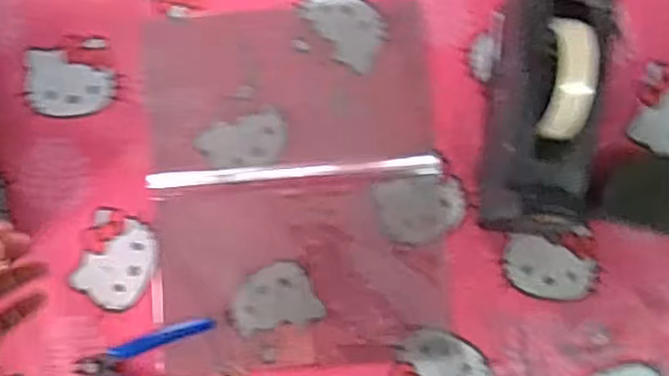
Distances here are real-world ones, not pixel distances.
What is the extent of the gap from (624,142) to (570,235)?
0.312ft

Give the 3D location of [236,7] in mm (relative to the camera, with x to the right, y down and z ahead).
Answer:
(-90, -164, 625)

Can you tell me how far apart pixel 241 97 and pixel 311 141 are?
0.075 m

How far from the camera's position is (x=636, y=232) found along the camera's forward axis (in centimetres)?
62.3

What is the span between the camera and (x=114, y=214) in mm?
600

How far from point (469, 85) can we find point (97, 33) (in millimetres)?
340

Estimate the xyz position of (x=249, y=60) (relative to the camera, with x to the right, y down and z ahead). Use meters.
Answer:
(-0.078, -0.115, 0.624)

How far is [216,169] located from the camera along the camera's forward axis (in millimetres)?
613

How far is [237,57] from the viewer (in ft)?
2.044

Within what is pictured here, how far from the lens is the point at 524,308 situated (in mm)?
614

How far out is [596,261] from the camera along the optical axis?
622mm

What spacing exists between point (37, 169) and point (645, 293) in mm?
545

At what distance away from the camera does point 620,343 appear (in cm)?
61.7

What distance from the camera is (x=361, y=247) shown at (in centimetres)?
60.9

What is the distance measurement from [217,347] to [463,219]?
24.4 centimetres

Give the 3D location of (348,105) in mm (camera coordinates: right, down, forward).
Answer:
(11, -74, 623)

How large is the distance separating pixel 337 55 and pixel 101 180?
0.239 m

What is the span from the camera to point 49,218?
0.593 metres
